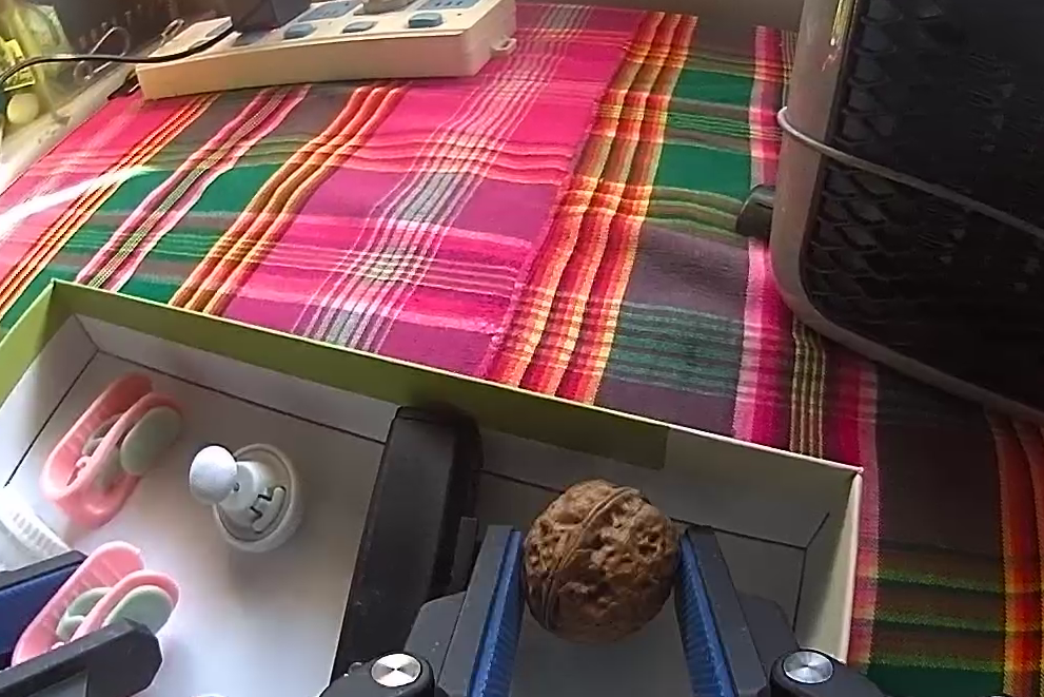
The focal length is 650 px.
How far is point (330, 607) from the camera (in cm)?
13.1
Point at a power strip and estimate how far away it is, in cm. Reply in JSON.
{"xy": [453, 30], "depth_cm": 27.7}
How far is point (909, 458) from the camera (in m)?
0.155
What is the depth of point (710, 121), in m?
0.262
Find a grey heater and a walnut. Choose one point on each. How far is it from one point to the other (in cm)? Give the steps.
Grey heater: at (1021, 120), depth ≈ 10.3 cm
Walnut: at (599, 553), depth ≈ 10.7 cm
Difference across the image ≈ 11.8 cm
Depth difference = 10.7 − 10.3 = 0.4 cm
Total distance = √(difference across the image² + depth difference²) = √(11.8² + 0.4²) = 11.8 cm
